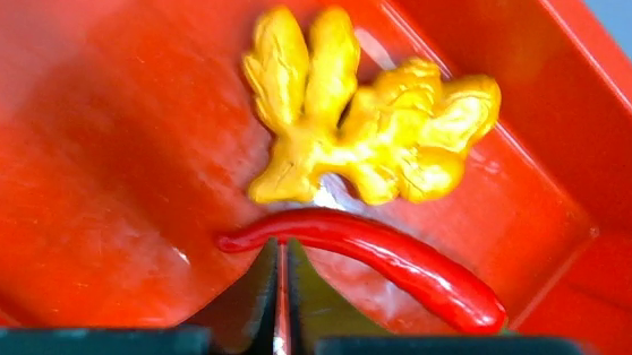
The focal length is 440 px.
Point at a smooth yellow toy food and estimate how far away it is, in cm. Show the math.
Pixel: (407, 133)
Endpoints: (256, 104), (498, 107)
Size in pixels = sqrt((498 - 256)^2 + (107 - 104)^2) = 242 px
True size: about 11.3 cm
Distance from the camera = focal length * true size / size in pixels = 440 * 11.3 / 242 = 20.5 cm
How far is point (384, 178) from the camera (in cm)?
20.9
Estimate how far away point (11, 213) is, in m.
0.20
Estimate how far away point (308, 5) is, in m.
0.21
